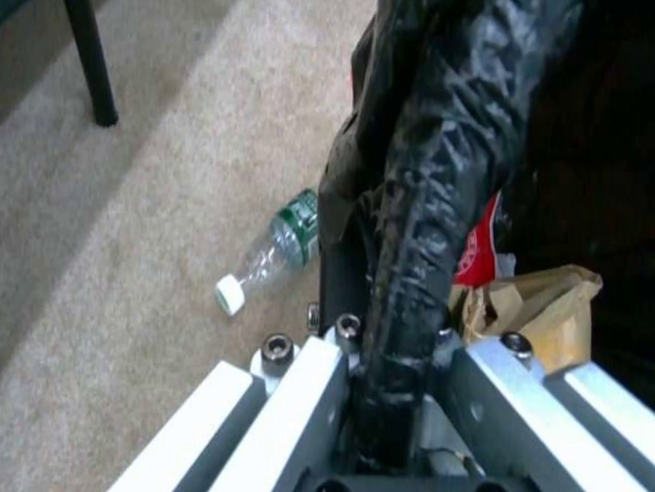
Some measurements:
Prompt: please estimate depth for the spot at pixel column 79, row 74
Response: 0.494 m

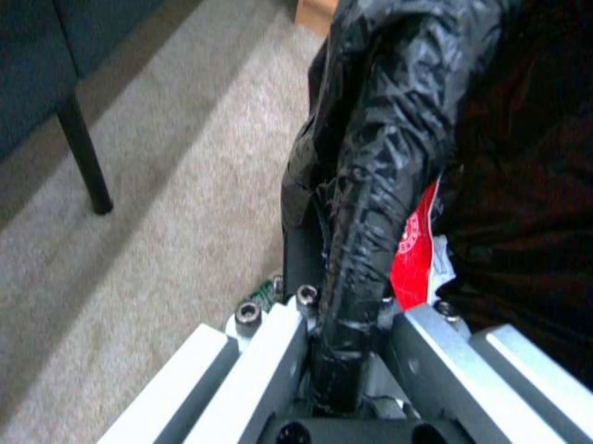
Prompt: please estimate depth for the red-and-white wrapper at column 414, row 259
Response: 0.284 m

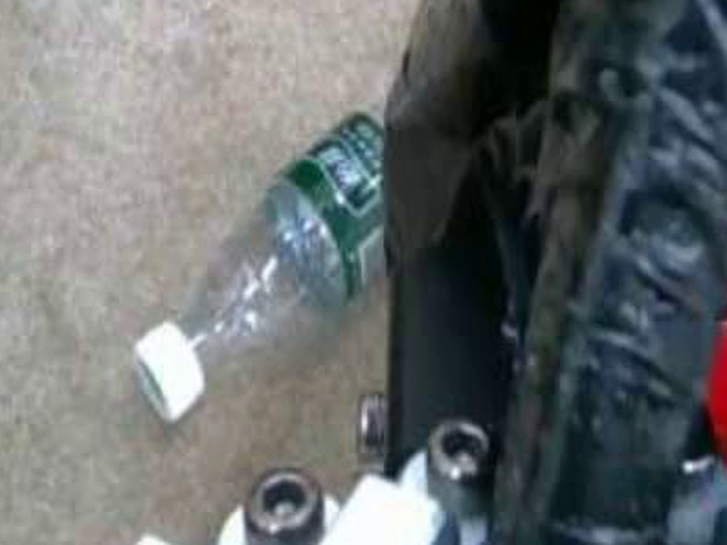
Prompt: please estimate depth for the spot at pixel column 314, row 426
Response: 0.460 m

